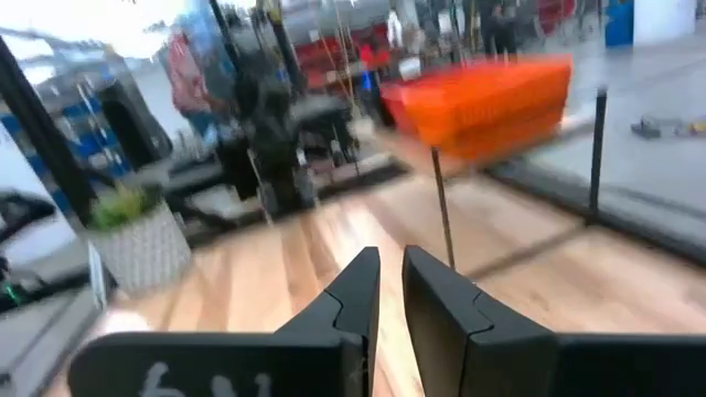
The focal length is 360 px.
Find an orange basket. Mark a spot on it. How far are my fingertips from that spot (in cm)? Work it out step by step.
Where the fingertips would meet: pixel (391, 262), depth ≈ 10.9 cm
Orange basket: pixel (481, 109), depth ≈ 35.1 cm
Ahead = object depth - fingertip depth = 35.1 - 10.9 = 24.2 cm
Right of the fingertips ≈ 11.1 cm
Down from the fingertips ≈ -10.8 cm
Distance = √(ahead² + right² + down²) = √(24.2² + 11.1² + (-10.8)²) = 28.7 cm
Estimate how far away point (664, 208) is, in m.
1.84
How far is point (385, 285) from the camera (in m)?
0.48
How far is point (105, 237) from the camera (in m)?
0.58
